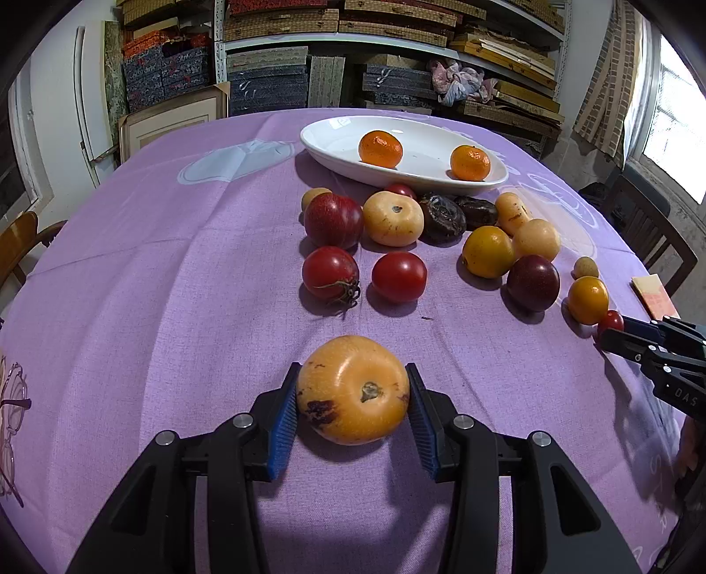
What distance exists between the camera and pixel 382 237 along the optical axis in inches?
7.28

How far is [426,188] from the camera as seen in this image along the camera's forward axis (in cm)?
21.6

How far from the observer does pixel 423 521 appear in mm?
86

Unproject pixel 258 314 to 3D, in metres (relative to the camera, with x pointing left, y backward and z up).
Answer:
(0.056, -0.151, -0.007)

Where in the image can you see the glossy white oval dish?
(335, 154)

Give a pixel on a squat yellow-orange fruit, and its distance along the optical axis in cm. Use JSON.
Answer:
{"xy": [351, 390], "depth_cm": 9.3}

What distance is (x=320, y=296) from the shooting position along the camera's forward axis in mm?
149

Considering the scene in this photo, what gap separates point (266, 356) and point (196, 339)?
1.79 inches

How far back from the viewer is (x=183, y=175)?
0.934 ft

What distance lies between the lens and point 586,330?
162 mm

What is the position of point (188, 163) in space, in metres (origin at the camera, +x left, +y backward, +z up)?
(0.252, -0.316, 0.209)

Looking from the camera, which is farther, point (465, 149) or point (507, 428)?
point (465, 149)

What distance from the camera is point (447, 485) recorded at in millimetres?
97

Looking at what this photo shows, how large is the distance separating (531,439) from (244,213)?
0.251m

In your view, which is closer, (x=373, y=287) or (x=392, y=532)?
(x=392, y=532)

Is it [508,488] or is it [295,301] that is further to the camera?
[295,301]

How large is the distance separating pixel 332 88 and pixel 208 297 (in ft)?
4.548

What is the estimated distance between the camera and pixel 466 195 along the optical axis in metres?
0.232

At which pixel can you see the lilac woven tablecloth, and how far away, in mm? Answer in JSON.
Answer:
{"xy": [176, 287], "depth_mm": 159}

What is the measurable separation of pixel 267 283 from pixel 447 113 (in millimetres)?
1487
